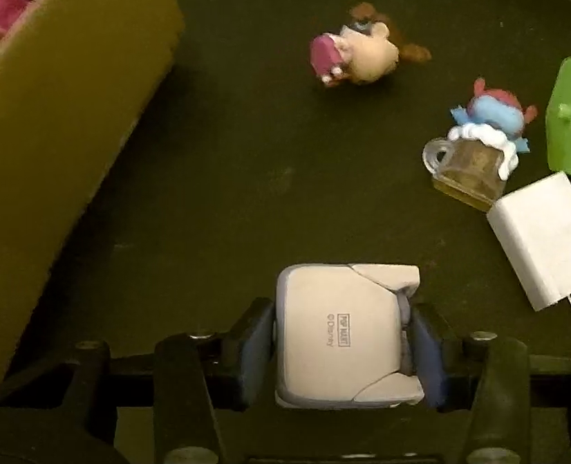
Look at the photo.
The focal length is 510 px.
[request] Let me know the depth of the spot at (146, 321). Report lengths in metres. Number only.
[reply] 0.200
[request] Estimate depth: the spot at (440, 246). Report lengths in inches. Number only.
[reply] 7.9
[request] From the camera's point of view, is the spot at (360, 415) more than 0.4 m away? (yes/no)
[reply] no
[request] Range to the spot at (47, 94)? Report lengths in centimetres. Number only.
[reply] 15.1
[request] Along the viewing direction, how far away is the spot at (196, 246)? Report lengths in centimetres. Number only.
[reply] 21.0
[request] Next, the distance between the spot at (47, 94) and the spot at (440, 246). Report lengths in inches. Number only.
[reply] 6.2
